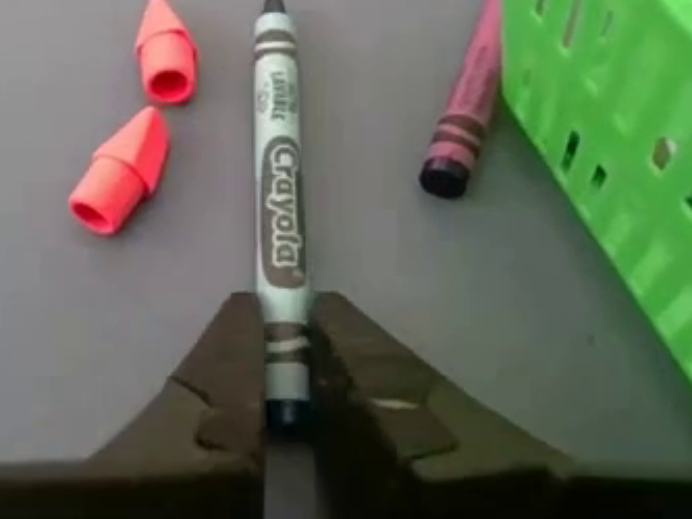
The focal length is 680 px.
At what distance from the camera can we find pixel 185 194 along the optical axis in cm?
10.5

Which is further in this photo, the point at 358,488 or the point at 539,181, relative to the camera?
the point at 539,181

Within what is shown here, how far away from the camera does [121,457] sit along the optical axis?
57mm

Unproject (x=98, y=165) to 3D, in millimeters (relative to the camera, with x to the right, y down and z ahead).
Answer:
(-39, -15, 102)

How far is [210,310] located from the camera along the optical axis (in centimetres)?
9.8

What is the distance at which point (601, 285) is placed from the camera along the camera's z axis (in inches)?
4.12

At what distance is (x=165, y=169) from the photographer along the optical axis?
10.7cm

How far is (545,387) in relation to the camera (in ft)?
0.32

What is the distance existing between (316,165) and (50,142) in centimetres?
4.7

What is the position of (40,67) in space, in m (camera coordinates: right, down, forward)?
(-0.057, -0.036, 0.117)

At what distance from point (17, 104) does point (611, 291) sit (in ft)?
0.34

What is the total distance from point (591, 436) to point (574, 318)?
0.053 feet

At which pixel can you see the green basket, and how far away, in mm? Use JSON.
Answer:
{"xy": [690, 115], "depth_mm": 71}

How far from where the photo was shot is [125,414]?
91 millimetres

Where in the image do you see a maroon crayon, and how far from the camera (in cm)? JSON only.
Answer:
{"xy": [462, 92], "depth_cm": 11.1}

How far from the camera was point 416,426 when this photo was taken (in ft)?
0.22

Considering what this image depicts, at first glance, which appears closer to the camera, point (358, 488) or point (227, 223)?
point (358, 488)

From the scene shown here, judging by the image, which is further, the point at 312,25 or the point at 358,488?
the point at 312,25
